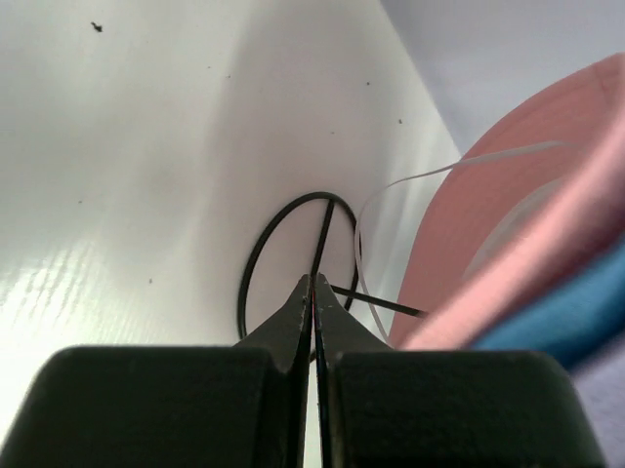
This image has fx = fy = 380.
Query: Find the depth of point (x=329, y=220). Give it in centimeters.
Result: Roughly 28.6 cm from the viewpoint.
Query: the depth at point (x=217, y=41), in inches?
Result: I'd estimate 7.2 in.
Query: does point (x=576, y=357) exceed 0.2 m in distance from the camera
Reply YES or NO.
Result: NO
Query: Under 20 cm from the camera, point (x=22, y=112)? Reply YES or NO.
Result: YES
